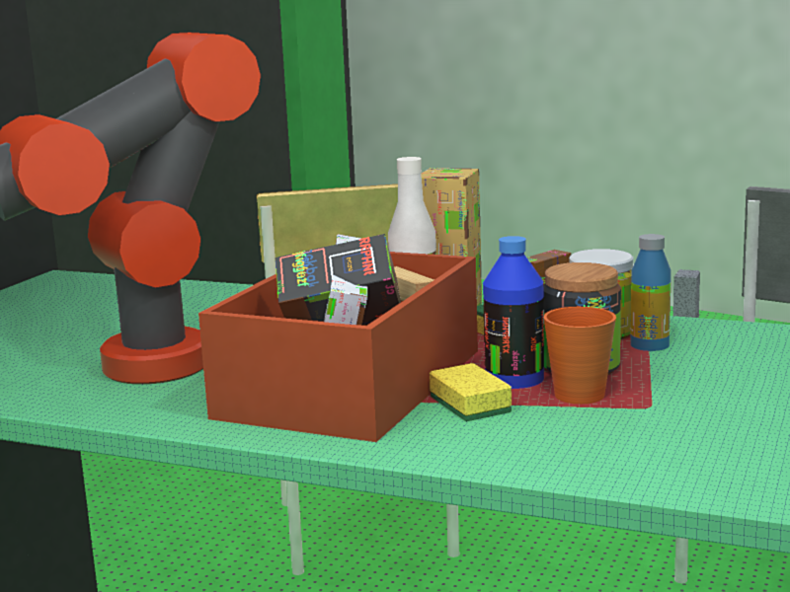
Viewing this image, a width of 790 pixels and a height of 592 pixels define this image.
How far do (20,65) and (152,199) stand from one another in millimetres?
617

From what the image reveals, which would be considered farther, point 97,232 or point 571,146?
point 571,146

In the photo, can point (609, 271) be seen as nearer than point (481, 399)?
No

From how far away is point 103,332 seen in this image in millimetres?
1599

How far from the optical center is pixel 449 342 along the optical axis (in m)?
1.362

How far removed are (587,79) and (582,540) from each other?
2403 millimetres

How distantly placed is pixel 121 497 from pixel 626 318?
7.048 ft

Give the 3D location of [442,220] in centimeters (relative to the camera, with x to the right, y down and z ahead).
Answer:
(6.3, -9.9, 153.9)

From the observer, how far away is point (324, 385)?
47.17 inches

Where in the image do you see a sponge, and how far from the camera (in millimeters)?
(470, 392), 1232 millimeters

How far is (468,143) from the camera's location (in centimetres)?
519.5

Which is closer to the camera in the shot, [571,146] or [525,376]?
[525,376]

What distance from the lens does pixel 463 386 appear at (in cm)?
125.0

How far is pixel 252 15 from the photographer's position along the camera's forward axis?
4918mm

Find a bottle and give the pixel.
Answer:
(651, 295)

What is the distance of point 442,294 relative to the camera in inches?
52.37

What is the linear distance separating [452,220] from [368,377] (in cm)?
41.5

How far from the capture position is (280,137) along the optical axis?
203.15 inches

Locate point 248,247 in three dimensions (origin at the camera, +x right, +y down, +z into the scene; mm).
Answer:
(-632, -211, 5081)
